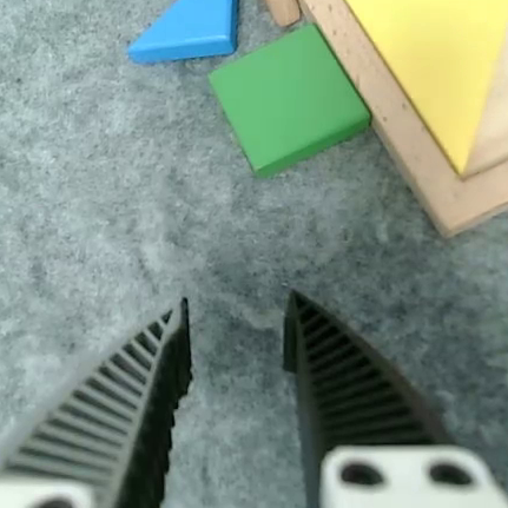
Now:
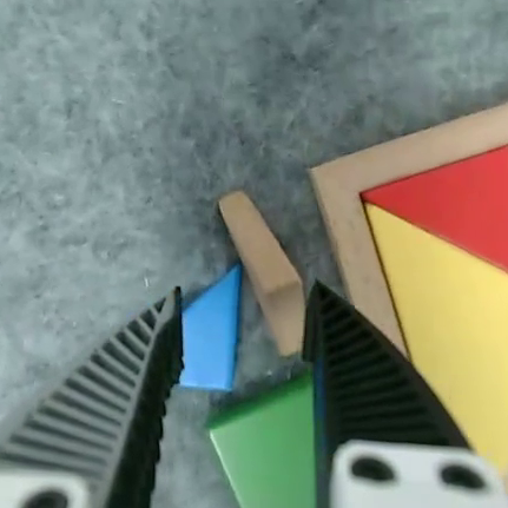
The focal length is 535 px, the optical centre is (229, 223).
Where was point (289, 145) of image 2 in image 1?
out of view
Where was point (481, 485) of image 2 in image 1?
on the gripper
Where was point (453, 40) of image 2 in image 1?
out of view
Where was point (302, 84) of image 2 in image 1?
out of view
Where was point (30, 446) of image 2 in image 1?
on the gripper
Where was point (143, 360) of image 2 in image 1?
on the gripper
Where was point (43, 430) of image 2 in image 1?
on the gripper
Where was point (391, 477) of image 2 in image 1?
on the gripper
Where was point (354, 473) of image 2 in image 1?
on the gripper
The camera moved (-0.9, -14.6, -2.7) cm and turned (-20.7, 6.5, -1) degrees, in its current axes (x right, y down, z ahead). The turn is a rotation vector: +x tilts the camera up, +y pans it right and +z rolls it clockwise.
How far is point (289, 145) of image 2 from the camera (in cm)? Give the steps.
In image 1: out of view, so can't triangulate
Depth ≈ 13.6 cm
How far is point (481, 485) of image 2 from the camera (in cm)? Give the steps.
In image 1: it moves with the camera, so can't triangulate
Depth ≈ 7.1 cm
